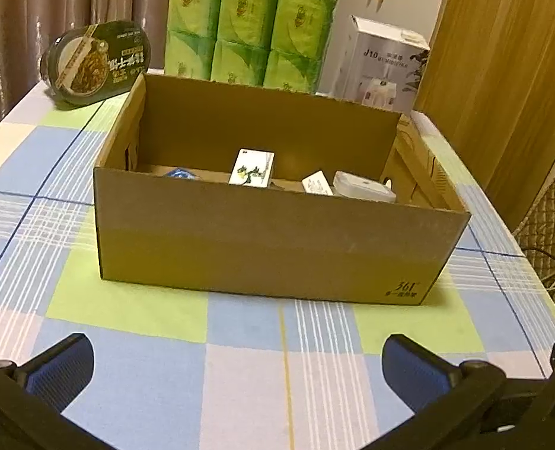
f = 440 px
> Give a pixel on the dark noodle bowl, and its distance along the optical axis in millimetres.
(96, 61), 636 millimeters
